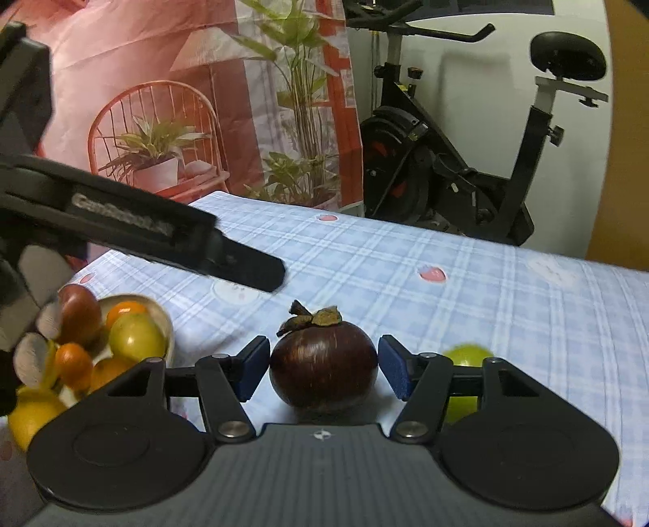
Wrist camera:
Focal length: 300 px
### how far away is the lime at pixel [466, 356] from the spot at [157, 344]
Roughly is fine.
Straight line: 20 cm.

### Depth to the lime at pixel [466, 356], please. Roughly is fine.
Somewhere near 14 cm.

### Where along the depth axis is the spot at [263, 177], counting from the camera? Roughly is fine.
It's 95 cm away.

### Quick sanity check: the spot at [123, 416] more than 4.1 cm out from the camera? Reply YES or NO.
YES.

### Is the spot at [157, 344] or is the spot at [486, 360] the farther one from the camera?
That's the spot at [157, 344].

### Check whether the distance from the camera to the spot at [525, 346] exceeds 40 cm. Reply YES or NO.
NO.

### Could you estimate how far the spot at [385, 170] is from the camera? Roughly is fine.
113 cm.

